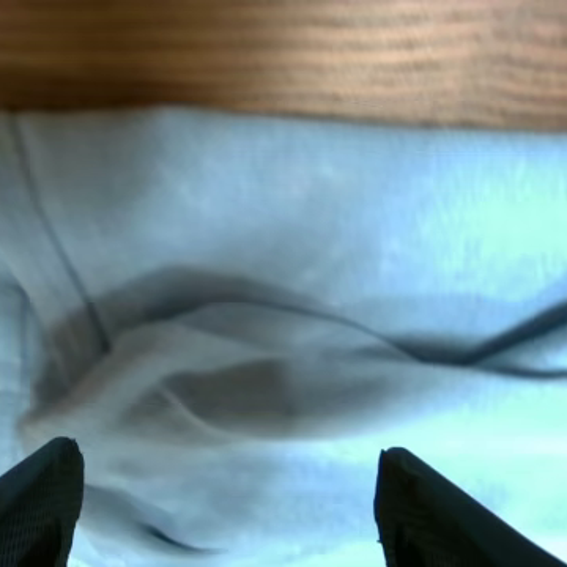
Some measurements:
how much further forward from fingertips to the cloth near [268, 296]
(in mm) 64 mm along the approach axis.
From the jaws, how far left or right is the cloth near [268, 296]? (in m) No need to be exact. Roughly 0.01 m to the right.
